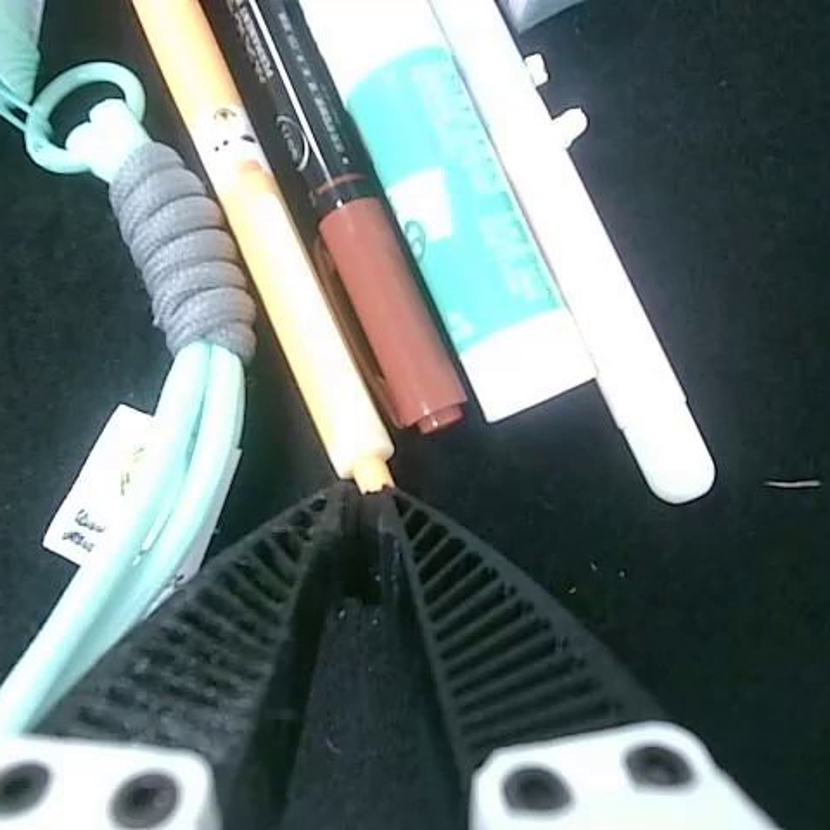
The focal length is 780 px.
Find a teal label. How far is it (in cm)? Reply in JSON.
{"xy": [436, 163], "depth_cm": 12.7}
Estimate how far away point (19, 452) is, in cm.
14.4
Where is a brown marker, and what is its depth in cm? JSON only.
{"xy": [426, 396], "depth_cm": 13.1}
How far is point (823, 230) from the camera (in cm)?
14.2
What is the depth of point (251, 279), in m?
0.14
